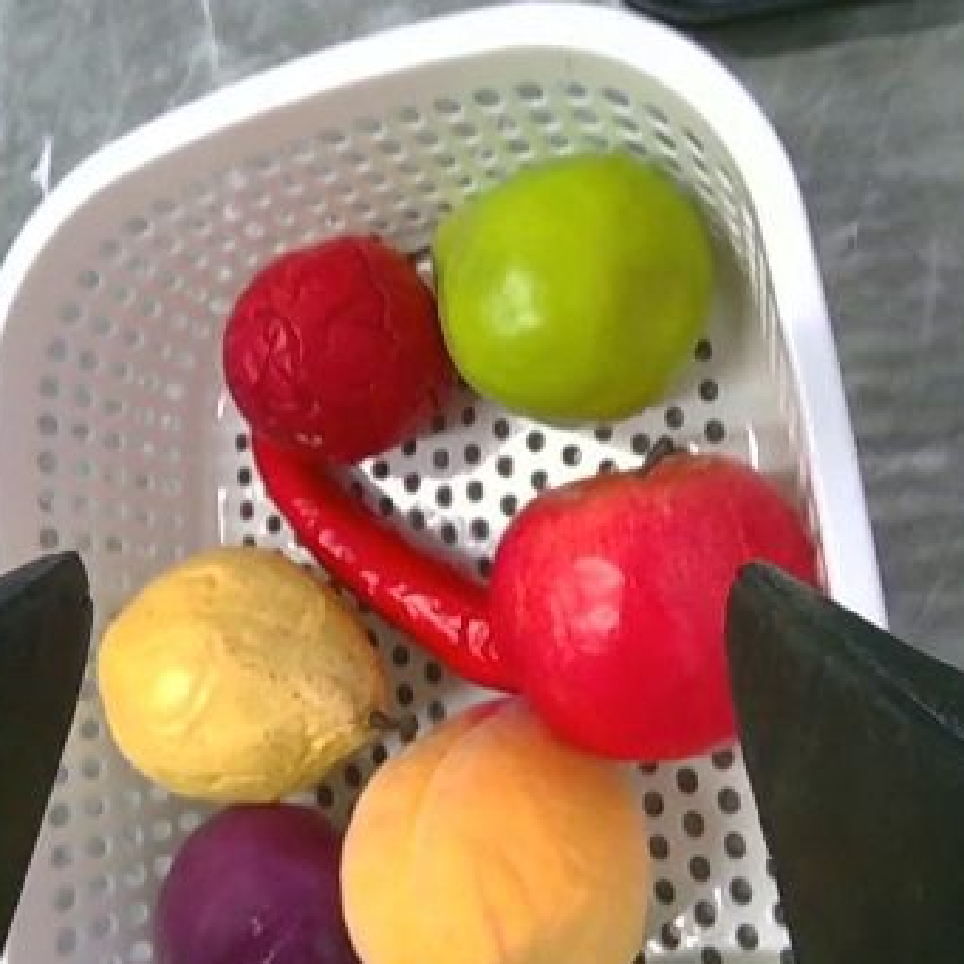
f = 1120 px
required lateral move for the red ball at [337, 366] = left
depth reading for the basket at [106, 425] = 357mm
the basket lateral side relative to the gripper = left
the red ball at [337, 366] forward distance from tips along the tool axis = 129mm
